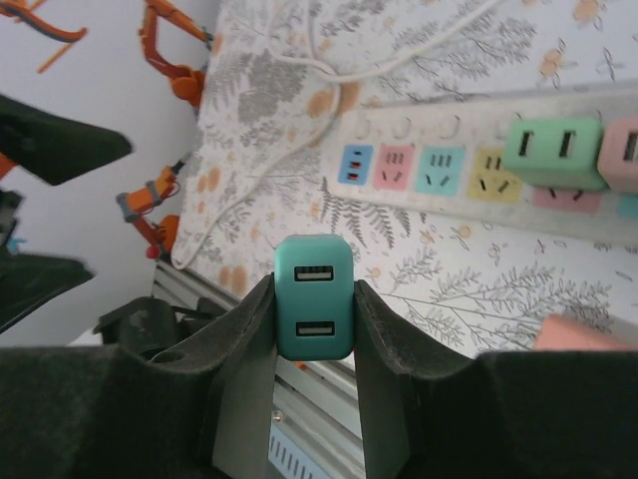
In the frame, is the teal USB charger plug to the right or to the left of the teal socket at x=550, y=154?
Left.
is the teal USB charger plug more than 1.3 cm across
Yep.
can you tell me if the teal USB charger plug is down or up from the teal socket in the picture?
Down.
